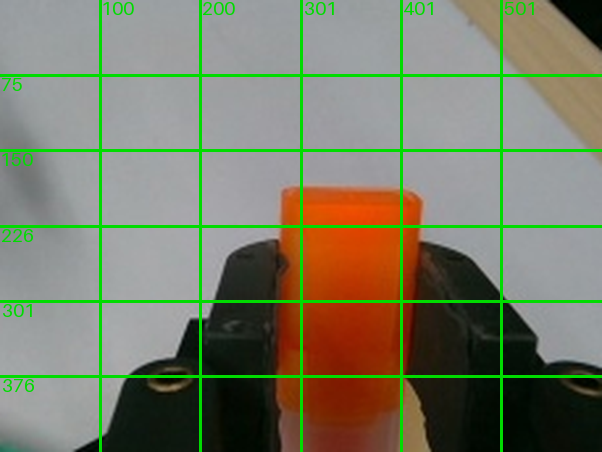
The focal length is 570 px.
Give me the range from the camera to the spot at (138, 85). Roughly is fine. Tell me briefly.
38 cm, roughly.
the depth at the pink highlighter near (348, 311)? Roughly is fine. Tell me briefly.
Close to 8 cm.
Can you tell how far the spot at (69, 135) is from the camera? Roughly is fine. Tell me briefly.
Roughly 36 cm.
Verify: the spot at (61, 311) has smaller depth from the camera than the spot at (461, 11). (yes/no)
yes
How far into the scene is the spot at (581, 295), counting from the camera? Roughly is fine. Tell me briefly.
It's 32 cm away.
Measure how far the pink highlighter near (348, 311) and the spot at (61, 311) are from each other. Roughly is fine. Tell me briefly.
It's about 26 cm.
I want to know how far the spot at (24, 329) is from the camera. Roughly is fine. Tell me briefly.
I'd say 29 cm.
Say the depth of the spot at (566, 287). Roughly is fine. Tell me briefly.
The camera is 32 cm from the spot at (566, 287).
